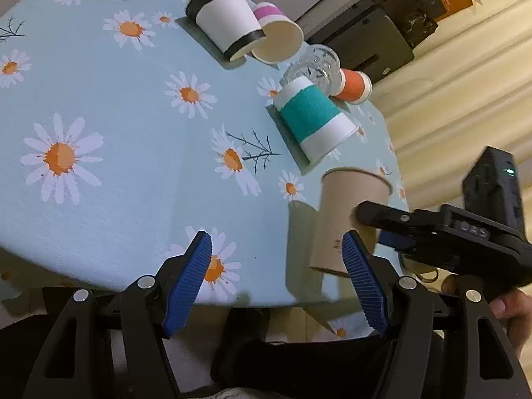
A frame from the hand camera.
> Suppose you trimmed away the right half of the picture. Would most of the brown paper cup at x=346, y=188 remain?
No
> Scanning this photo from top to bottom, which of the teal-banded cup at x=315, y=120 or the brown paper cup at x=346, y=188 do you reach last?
The brown paper cup
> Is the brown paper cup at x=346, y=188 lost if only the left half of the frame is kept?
Yes
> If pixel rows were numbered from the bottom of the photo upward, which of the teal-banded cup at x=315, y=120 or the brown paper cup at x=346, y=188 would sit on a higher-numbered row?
The teal-banded cup
